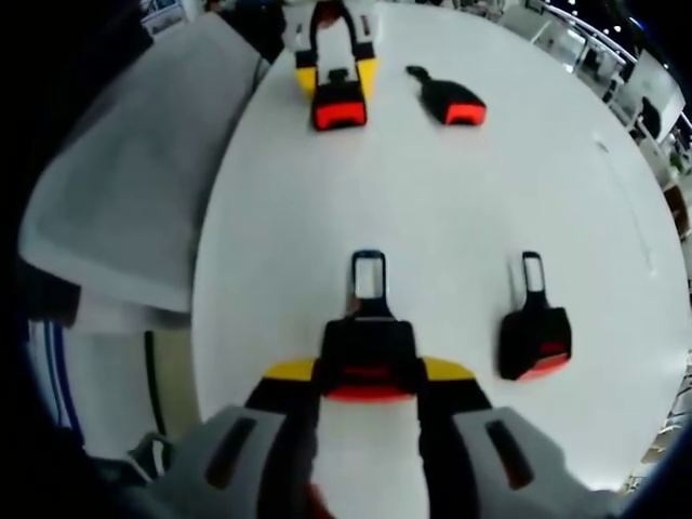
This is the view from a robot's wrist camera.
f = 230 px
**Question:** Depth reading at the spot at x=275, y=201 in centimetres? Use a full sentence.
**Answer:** The camera is separated from the spot at x=275, y=201 by 16.9 cm.

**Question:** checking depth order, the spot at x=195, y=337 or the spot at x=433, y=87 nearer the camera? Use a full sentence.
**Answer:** Of the two, the spot at x=195, y=337 and the spot at x=433, y=87, the one nearest the camera is the spot at x=195, y=337.

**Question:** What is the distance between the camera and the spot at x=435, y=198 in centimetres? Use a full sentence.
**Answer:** The camera sees the spot at x=435, y=198 at a depth of 16.0 cm.

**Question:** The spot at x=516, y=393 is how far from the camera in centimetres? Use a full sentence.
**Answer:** Relative to the camera, the spot at x=516, y=393 sits at a depth of 11.0 cm.

